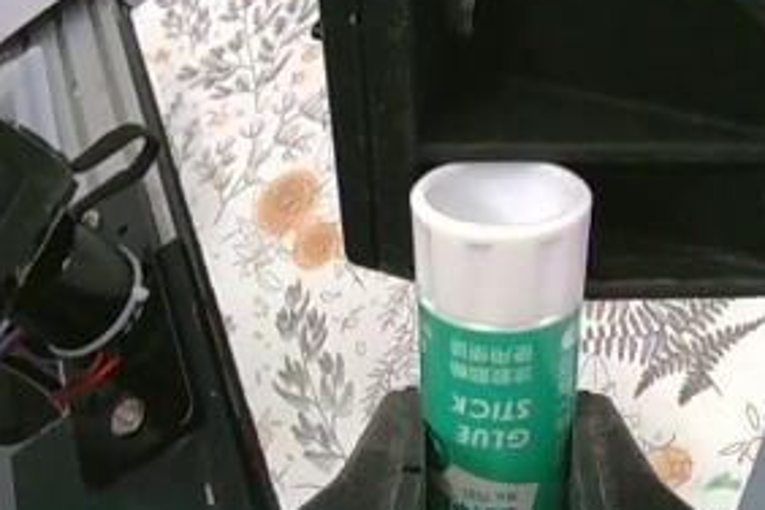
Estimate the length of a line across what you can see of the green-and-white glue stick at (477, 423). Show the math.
True span ≈ 1.8 cm
Edges: (424, 423), (571, 423)
Apparent span = 571 - 424 = 147 px
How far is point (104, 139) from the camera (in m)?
0.608
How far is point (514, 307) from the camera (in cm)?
11.6
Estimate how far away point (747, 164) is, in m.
0.127
